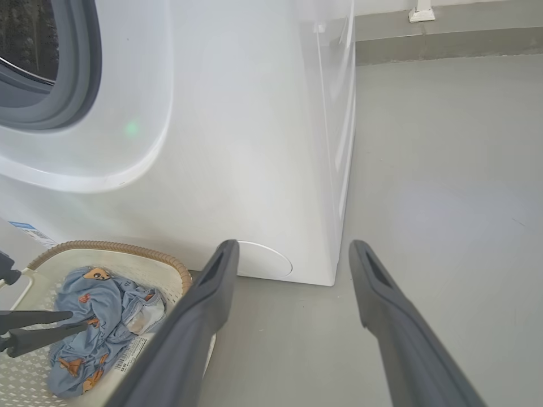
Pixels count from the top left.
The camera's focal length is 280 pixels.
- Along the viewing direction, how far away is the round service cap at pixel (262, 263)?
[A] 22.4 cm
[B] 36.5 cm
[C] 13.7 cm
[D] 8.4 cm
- B
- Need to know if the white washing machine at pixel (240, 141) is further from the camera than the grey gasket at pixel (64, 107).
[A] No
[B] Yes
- A
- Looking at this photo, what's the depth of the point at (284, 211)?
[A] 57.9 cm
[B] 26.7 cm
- B
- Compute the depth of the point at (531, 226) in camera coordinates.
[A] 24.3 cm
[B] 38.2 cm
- B
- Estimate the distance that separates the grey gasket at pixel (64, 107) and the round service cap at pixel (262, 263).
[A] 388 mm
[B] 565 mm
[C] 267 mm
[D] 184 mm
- C
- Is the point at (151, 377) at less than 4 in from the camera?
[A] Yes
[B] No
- A
